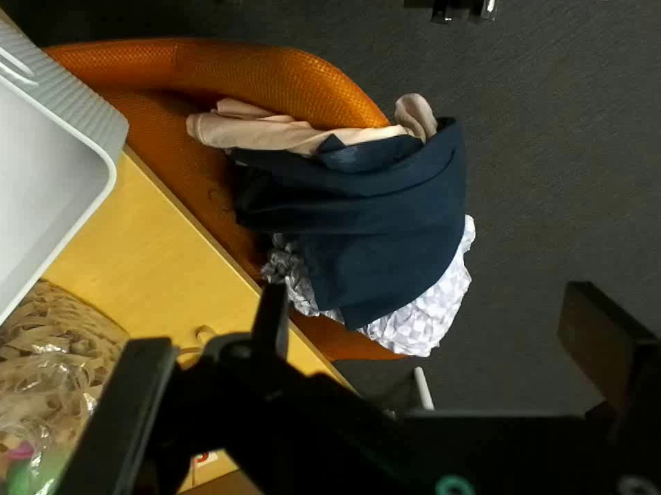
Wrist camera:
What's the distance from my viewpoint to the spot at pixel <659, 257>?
Roughly 1.678 m from the viewpoint.

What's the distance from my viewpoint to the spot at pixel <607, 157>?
Roughly 1.468 m from the viewpoint.

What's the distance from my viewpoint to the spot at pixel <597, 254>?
Roughly 1.621 m from the viewpoint.

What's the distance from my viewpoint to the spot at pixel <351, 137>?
Roughly 0.534 m from the viewpoint.

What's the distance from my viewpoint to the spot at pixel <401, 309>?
Roughly 0.643 m from the viewpoint.

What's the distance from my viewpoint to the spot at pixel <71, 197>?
Roughly 0.542 m from the viewpoint.

